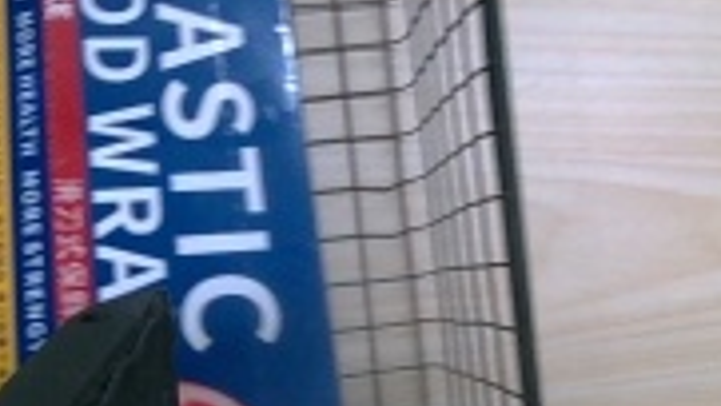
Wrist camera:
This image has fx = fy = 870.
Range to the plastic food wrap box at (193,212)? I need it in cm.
About 12.8 centimetres.
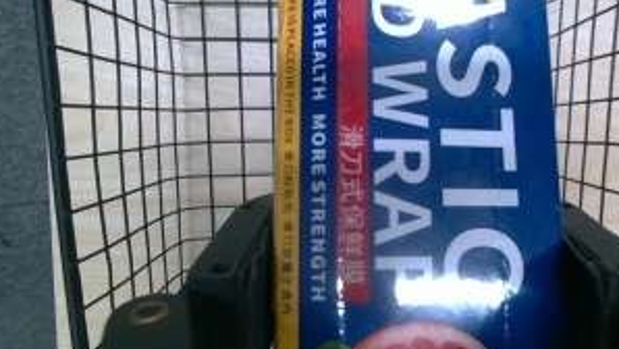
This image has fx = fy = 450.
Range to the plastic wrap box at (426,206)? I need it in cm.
About 6.4 centimetres.
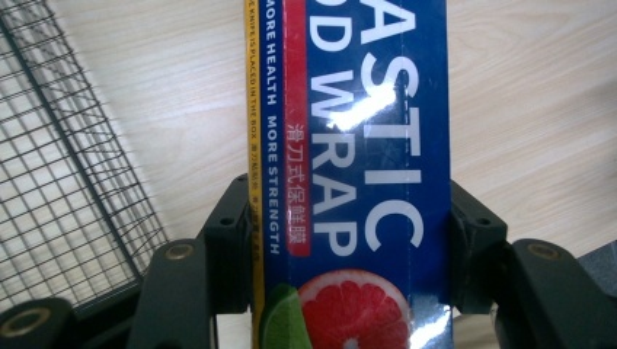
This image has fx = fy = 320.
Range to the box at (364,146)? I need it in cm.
About 6.3 centimetres.
